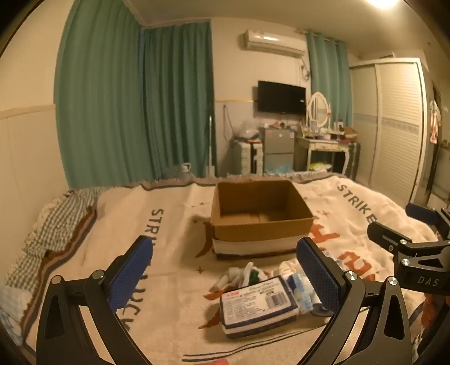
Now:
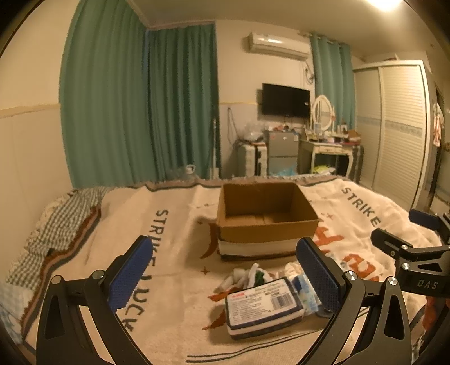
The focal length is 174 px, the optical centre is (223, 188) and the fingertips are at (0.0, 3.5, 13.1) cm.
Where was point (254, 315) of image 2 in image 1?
[248, 314]
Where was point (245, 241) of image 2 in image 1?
[239, 240]
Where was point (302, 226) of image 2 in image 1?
[297, 224]
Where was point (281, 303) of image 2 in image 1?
[275, 302]
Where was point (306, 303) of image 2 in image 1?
[300, 302]
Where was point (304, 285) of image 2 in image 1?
[299, 284]
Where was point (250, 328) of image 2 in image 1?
[245, 327]
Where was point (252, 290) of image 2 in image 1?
[247, 289]
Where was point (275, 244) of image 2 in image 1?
[270, 243]
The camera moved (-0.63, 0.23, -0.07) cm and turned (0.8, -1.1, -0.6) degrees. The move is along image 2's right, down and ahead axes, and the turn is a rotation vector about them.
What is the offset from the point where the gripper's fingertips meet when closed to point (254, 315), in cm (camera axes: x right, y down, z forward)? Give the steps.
In image 1: (248, 314)
Lens distortion: too large to triangulate
Depth ≈ 19.8 cm
Right of the camera ≈ 4.5 cm
Down from the camera ≈ 18.4 cm
From the fingertips = (right, down, depth) − fingertips = (4.5, 18.4, 19.8) − (0.0, 3.5, 13.1) = (4.5, 14.9, 6.7) cm
Would the fingertips close on that exact spot? no
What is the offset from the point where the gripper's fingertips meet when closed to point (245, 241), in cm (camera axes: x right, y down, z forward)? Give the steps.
In image 1: (239, 240)
Lens distortion: small
With the camera's turn undone = (239, 240) rotated by (-0.8, 1.1, 0.6) degrees = (242, 243)
Disparity in x = 242 − 245 = -3 px, too small to triangulate
Depth ≈ 33.9 cm
Right of the camera ≈ 4.4 cm
Down from the camera ≈ 10.8 cm
From the fingertips = (right, down, depth) − fingertips = (4.4, 10.8, 33.9) − (0.0, 3.5, 13.1) = (4.4, 7.3, 20.8) cm
Would the fingertips close on that exact spot? no
